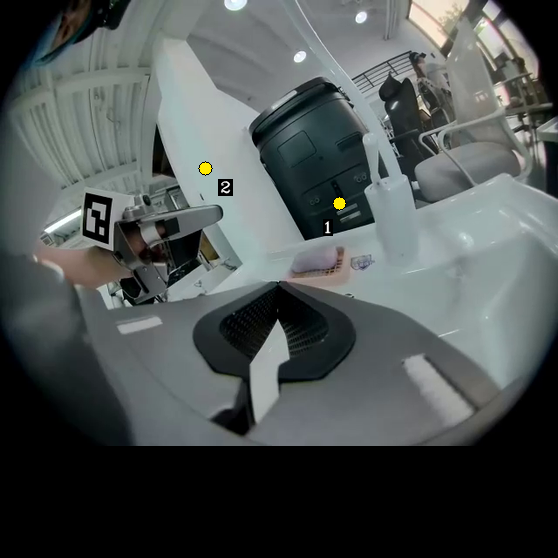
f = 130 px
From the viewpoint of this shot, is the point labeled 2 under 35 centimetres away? No
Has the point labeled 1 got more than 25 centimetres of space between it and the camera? Yes
